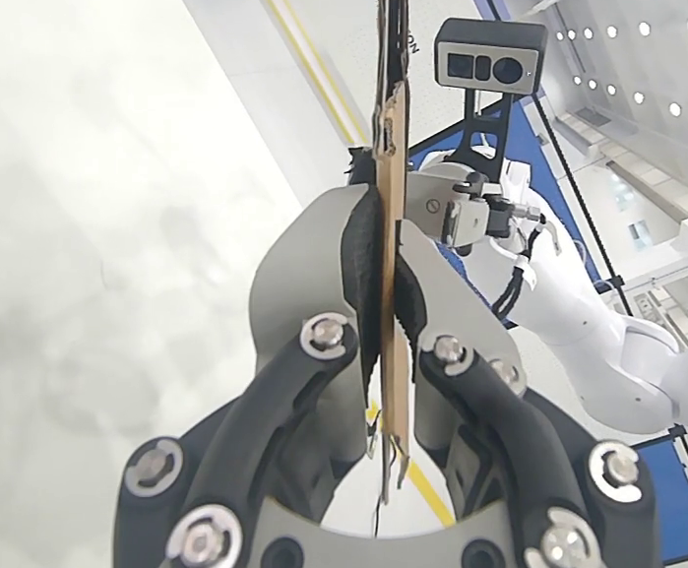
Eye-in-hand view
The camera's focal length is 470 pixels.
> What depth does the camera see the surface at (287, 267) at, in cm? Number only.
10.8
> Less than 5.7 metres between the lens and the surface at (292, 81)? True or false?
true
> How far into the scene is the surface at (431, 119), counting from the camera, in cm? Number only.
279.1
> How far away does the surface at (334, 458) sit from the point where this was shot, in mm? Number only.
94
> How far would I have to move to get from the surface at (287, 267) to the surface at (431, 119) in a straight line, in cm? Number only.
291.8
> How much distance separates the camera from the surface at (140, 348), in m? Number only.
0.351
